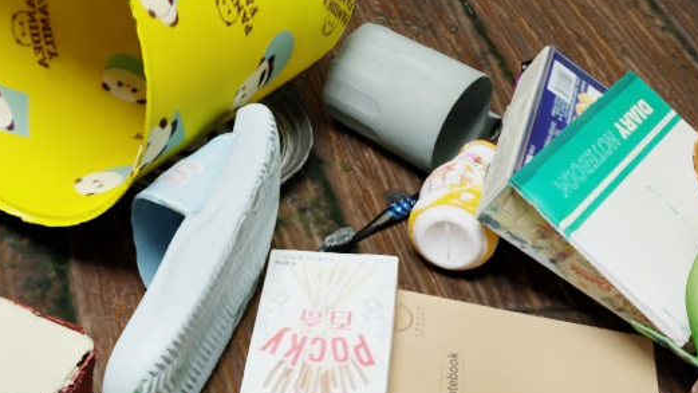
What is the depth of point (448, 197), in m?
0.834
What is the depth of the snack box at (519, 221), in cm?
86.2
